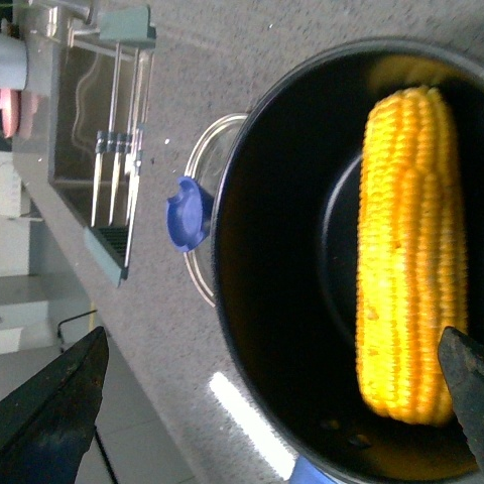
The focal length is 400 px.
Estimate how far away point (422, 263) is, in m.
0.169
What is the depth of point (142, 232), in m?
0.532
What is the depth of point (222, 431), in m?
0.378
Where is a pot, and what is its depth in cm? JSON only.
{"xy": [285, 209], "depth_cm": 24.1}
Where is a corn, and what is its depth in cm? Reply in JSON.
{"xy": [410, 277], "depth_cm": 17.1}
